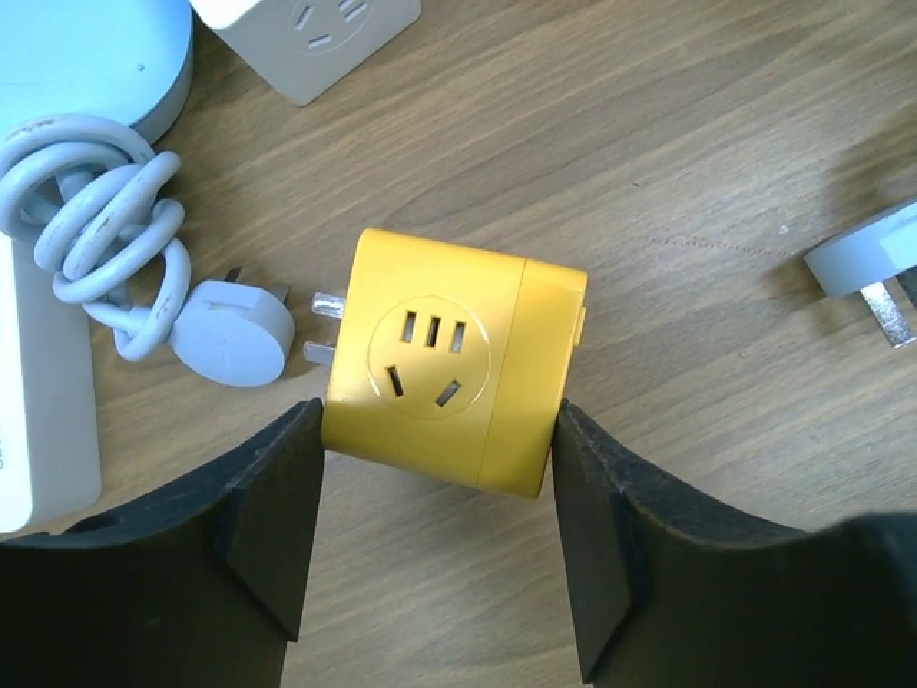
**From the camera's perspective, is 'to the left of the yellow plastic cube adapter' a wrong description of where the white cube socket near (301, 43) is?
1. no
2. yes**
1. no

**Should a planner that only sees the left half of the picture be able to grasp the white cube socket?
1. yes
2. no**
1. yes

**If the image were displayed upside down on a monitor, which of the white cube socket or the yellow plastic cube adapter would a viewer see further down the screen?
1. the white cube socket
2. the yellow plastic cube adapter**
1. the white cube socket

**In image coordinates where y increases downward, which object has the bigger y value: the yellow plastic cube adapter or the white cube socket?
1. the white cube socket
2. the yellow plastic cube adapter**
2. the yellow plastic cube adapter

